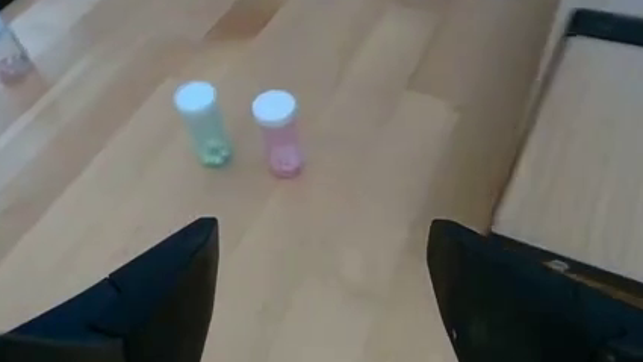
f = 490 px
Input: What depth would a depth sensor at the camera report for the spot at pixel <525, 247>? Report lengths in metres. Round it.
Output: It's roughly 0.26 m from the lens.
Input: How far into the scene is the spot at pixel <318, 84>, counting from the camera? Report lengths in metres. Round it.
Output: 0.40 m from the camera.
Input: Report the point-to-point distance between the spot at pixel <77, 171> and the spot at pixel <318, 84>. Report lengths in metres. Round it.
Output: About 0.20 m, straight-line.
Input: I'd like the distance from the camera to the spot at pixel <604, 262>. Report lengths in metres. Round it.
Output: 0.25 m from the camera.
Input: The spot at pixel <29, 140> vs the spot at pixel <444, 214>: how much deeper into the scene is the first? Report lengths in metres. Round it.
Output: Roughly 0.06 m.
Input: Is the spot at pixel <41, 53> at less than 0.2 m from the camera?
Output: No
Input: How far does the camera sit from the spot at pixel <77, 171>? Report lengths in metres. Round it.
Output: Depth: 0.35 m.
